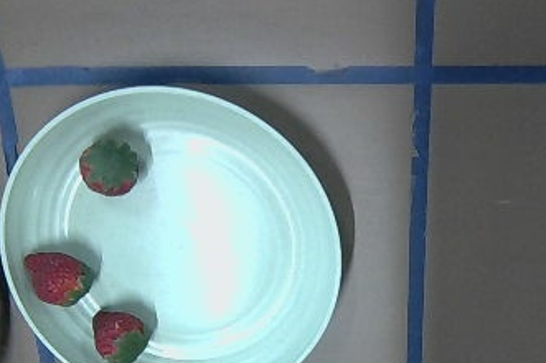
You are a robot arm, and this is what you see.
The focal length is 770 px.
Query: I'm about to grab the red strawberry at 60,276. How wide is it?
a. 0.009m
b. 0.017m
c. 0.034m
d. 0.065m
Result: c
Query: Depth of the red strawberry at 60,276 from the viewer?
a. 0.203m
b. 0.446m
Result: b
